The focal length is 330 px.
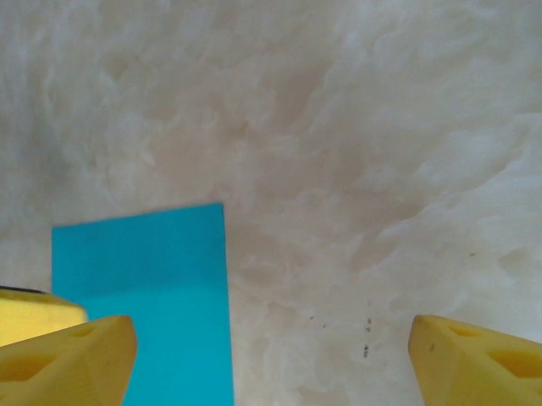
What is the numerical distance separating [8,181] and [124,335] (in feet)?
1.20

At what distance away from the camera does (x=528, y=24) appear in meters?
0.15

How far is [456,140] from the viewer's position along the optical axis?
0.542 feet

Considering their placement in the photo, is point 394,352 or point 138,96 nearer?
point 394,352

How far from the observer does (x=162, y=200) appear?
251 mm

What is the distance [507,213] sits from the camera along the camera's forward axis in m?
0.15

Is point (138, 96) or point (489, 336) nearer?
point (489, 336)

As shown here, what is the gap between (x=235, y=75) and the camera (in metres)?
0.23

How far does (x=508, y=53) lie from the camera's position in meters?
0.16

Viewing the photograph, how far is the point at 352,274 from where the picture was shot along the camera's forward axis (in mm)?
183

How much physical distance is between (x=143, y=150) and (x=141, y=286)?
106mm

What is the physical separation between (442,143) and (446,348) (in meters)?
0.12

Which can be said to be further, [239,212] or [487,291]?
[239,212]

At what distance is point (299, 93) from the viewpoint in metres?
0.21

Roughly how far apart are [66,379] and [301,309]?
145 mm

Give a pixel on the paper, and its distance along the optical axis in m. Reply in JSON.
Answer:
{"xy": [144, 288], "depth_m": 0.252}

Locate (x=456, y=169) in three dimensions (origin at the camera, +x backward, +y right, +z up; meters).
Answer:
(-0.164, 0.092, 0.018)

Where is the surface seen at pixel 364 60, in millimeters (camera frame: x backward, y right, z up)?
(-189, 53, 84)
